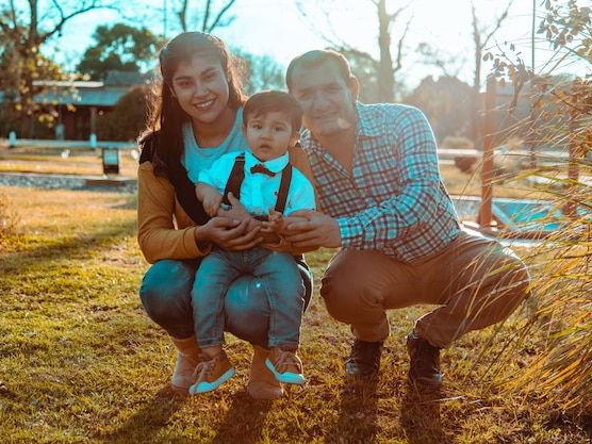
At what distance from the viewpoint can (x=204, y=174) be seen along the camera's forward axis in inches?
106

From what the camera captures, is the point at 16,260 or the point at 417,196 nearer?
the point at 417,196

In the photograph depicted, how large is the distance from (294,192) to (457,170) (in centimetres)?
1794

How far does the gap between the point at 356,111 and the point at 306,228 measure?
71 cm

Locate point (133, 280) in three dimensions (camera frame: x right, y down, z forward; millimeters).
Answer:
(-1193, 430, 4869)

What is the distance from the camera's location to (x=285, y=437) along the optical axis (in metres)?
2.40

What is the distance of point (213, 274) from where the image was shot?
2.53m

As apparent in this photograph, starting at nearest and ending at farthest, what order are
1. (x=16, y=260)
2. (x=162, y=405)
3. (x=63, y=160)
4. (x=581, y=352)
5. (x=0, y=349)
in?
(x=581, y=352) → (x=162, y=405) → (x=0, y=349) → (x=16, y=260) → (x=63, y=160)

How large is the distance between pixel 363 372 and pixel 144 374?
100 centimetres

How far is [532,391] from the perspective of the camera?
8.62 feet

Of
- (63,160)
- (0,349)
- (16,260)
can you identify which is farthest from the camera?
(63,160)

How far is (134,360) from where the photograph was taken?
3204 millimetres

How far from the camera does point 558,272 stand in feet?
7.62

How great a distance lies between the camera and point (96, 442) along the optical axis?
235 cm

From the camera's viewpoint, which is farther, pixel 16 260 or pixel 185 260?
pixel 16 260

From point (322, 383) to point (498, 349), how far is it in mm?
1047

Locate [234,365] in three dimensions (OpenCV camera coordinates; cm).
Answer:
(-29, 69, 317)

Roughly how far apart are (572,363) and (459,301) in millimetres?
641

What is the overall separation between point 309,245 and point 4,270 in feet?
10.6

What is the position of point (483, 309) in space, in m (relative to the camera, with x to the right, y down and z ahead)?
(0.79, 0.37, 2.78)

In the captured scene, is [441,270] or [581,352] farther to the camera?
[441,270]

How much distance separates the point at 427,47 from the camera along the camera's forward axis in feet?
67.2

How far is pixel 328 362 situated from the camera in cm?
321
